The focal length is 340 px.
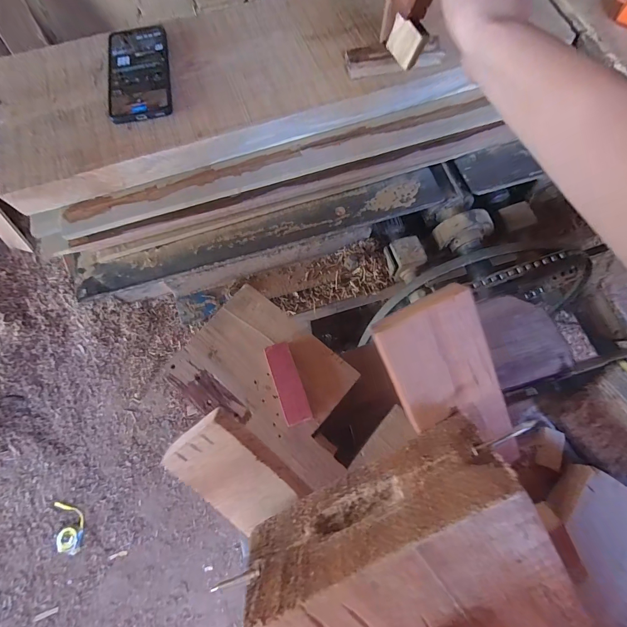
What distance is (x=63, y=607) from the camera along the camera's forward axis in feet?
3.42

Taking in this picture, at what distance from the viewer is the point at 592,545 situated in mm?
256

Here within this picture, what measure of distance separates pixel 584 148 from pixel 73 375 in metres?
1.56

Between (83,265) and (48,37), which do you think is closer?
(83,265)

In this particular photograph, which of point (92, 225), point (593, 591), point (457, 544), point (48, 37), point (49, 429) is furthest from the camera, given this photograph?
point (48, 37)

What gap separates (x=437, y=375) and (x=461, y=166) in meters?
0.52

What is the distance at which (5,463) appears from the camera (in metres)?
1.18

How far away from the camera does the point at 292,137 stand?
1.525 feet

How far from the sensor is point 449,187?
53.0cm

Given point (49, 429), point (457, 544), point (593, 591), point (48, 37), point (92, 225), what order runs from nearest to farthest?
point (457, 544) → point (593, 591) → point (92, 225) → point (49, 429) → point (48, 37)

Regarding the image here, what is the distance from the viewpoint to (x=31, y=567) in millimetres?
1076

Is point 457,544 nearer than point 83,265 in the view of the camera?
Yes

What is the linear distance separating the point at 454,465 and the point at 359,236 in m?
0.45

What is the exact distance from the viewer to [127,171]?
437mm

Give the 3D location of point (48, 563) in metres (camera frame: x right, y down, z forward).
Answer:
(-0.830, 0.783, 1.072)

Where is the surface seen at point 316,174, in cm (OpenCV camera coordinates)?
(0.4, -19.8, 49.0)

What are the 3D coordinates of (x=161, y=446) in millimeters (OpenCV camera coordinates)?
(-531, 463, 1195)

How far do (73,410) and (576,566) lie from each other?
4.809ft

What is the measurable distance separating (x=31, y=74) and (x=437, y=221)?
64.6cm

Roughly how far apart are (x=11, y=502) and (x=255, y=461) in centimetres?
151.1

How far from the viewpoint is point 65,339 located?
1.33 m

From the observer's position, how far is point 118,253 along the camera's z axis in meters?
0.49
